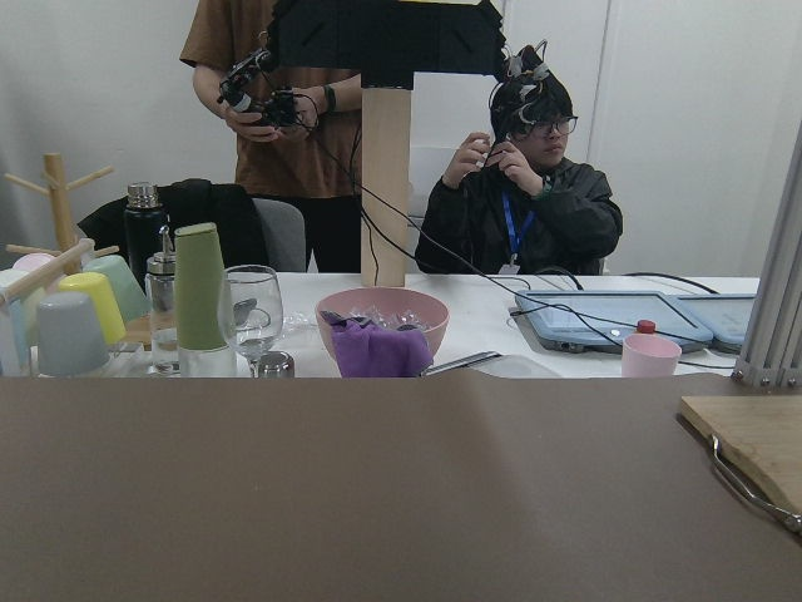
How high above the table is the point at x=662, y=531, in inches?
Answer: 0.0 inches.
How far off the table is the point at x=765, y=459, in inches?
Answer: 0.7 inches.
